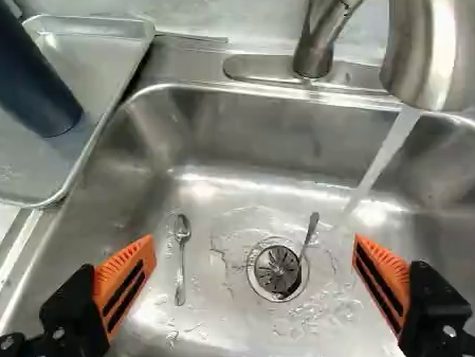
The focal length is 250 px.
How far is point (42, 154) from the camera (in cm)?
31.2
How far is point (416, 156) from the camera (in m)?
0.39
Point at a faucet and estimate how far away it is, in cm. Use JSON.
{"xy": [434, 69], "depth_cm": 12.6}
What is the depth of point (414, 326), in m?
0.11
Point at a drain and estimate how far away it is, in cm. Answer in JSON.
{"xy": [276, 272], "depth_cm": 45.9}
